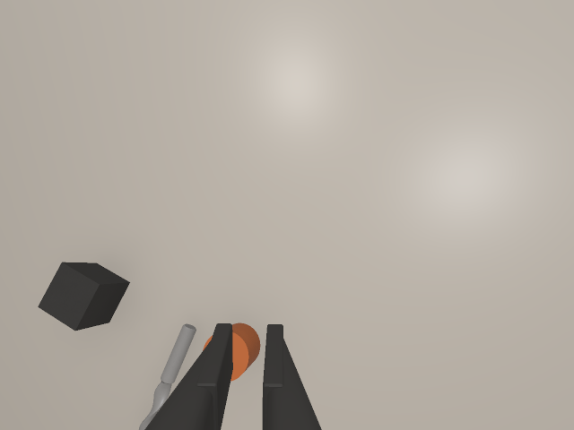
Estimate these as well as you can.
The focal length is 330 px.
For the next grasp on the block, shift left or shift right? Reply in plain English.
The side of the gripper that the block is on is the left.

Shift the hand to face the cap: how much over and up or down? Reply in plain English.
Getting the TCP in line with the cap takes 1.0 cm to the left and 4.1 cm down.

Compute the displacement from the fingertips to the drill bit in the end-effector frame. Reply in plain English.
Measured from the fingertips in the gripper frame, the drill bit lies 5.9 cm to the left, 7.0 cm down and 7.5 cm forward.

